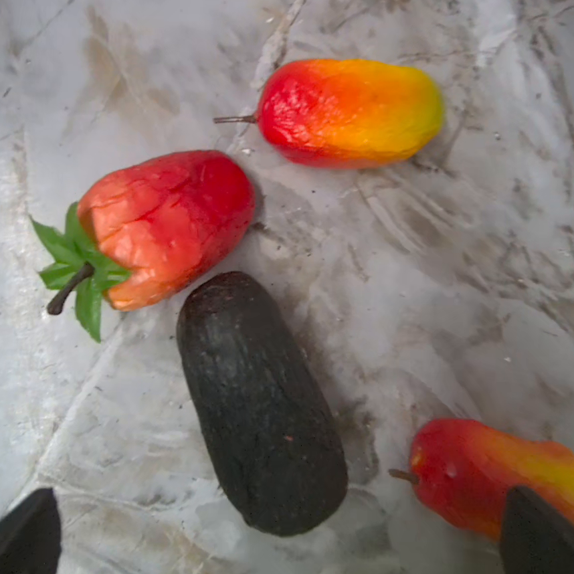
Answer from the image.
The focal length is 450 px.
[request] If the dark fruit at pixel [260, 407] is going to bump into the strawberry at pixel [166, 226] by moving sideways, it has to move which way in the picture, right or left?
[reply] Left
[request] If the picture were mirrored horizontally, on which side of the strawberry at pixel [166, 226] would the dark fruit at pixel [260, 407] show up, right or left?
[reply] Left
